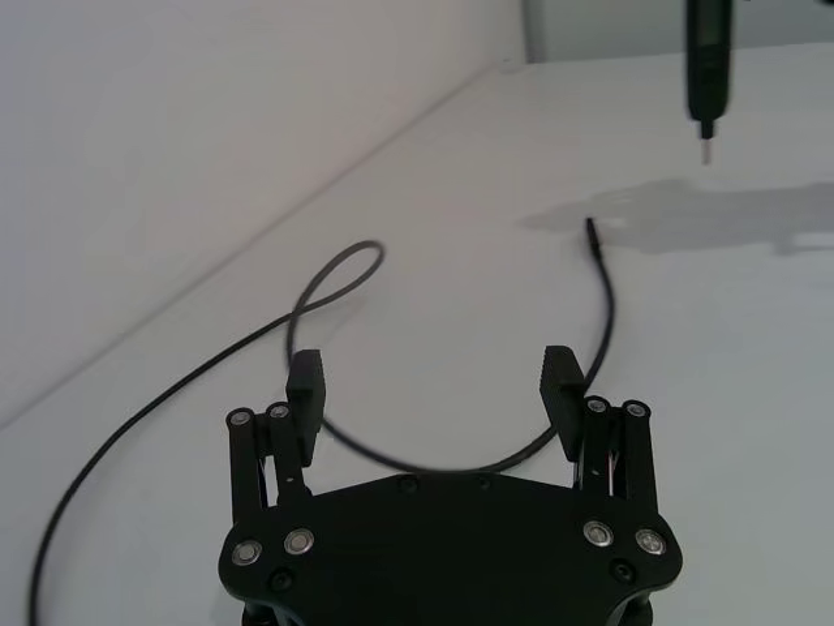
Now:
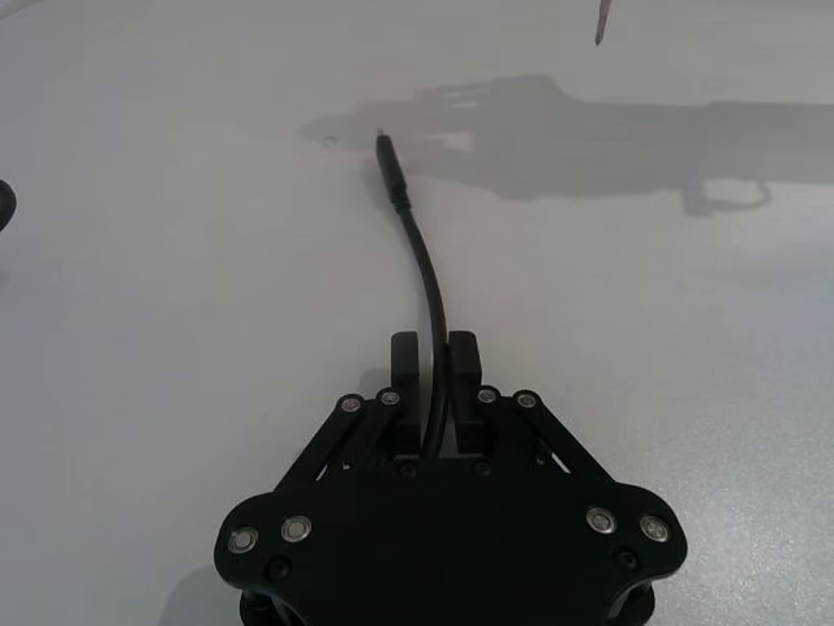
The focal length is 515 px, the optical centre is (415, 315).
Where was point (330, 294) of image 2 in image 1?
[531, 342]
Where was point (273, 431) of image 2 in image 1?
[502, 408]
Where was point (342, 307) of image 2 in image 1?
[538, 348]
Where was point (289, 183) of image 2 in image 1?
[504, 284]
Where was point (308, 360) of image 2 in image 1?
[520, 375]
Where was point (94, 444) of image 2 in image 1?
[413, 414]
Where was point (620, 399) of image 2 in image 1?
[707, 391]
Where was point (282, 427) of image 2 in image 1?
[507, 406]
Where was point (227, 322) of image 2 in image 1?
[475, 358]
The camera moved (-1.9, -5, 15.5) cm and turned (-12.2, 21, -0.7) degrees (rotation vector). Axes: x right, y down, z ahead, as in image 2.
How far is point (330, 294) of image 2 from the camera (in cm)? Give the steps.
Same point in image 1: (531, 342)
Lens distortion: small
Without the rotation = (531, 342) rotated by (12.2, -21, 0.7) degrees = (340, 231)
Parallax in y = 231 - 294 = -63 px
Pixels from centre = 231 - 315 = -84 px
Depth = (focal length * move down - pixels from centre * move ahead) / parallax = (515 * (-5) - (-84) * 15.5) / (-63) = (-2575 - (-1302)) / (-63) = -1273 / (-63) = 20.2 cm
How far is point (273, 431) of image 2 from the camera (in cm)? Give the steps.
Same point in image 1: (502, 408)
Lens distortion: small
Without the rotation = (502, 408) rotated by (12.2, -21, 0.7) degrees = (310, 296)
Parallax in y = 296 - 431 = -135 px
Pixels from centre = 296 - 315 = -19 px
Depth = (focal length * move down - pixels from centre * move ahead) / parallax = (515 * (-5) - (-19) * 15.5) / (-135) = (-2575 - (-294.5)) / (-135) = -2280.5 / (-135) = 16.9 cm
